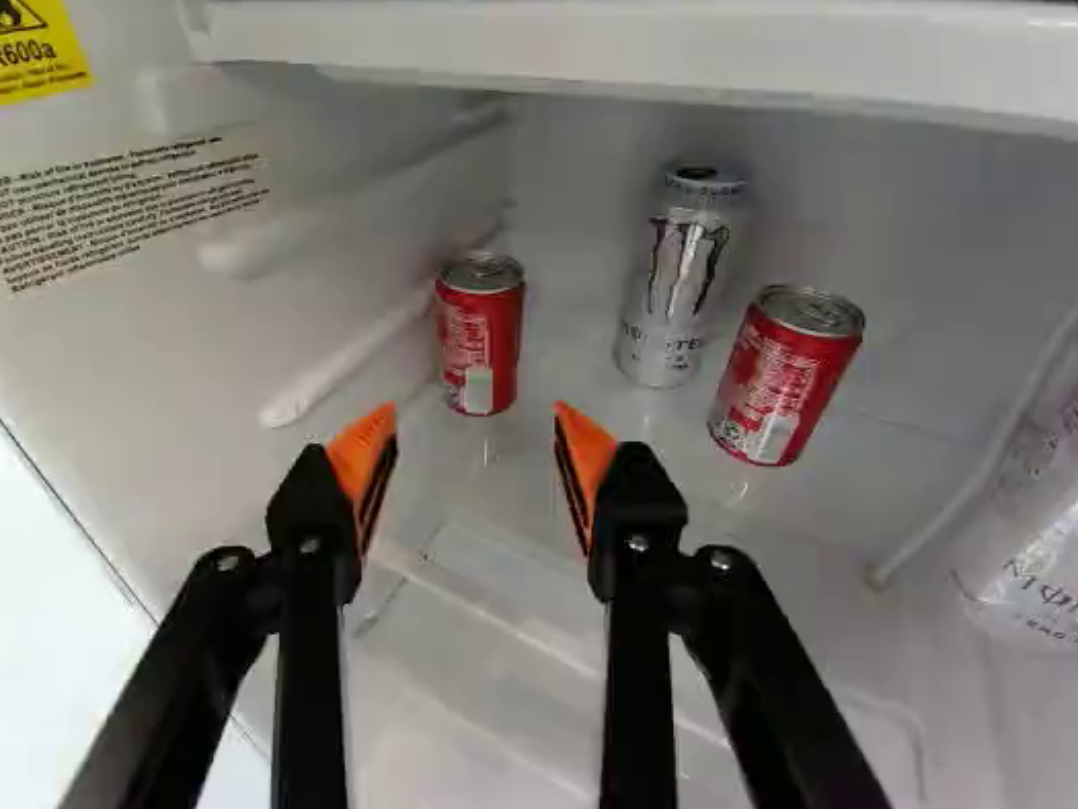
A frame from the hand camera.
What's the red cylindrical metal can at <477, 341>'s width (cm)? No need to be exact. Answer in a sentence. To grasp the red cylindrical metal can at <477, 341>, the gripper must open about 5 centimeters.
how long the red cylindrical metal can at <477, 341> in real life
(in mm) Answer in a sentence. Based on the photo, the length of the red cylindrical metal can at <477, 341> is estimated at 110 millimeters.
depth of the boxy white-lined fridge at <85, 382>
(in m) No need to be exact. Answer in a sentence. The distance between the lens and the boxy white-lined fridge at <85, 382> is 0.16 meters.
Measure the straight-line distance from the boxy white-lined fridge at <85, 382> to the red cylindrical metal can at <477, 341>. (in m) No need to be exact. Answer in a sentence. Measured point to point, the boxy white-lined fridge at <85, 382> and the red cylindrical metal can at <477, 341> are 0.20 meters apart.
